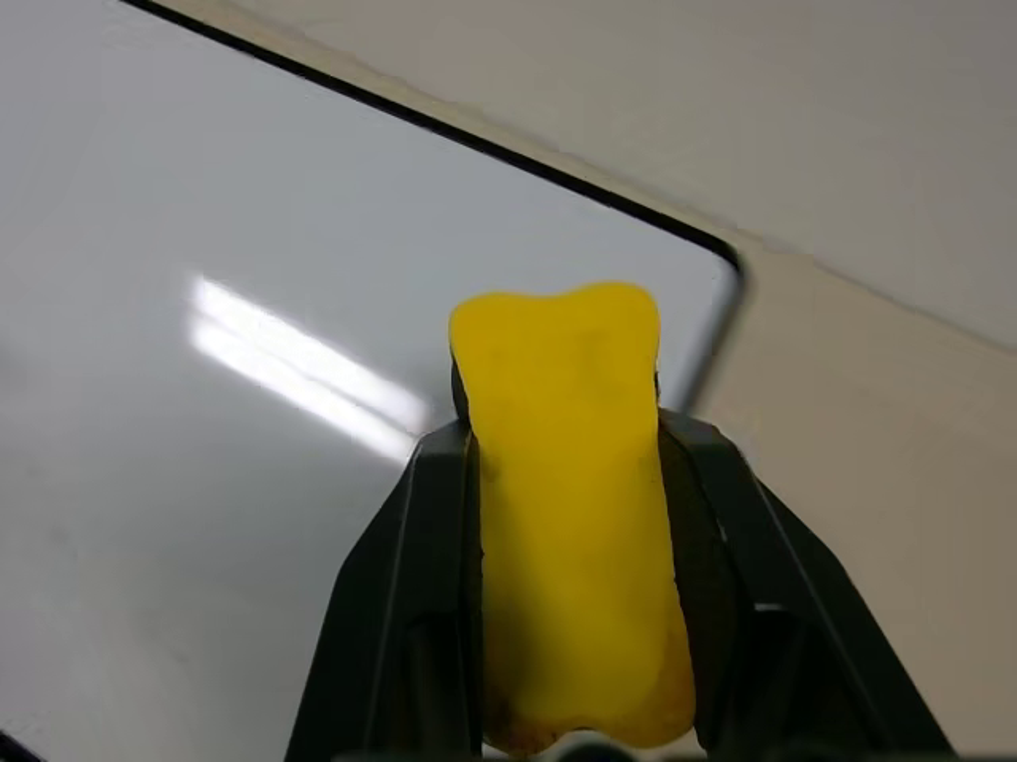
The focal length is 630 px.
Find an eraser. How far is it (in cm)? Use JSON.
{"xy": [564, 508], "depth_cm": 8.7}
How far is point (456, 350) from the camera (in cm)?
10.0
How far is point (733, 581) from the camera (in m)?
0.066
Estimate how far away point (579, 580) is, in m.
0.083
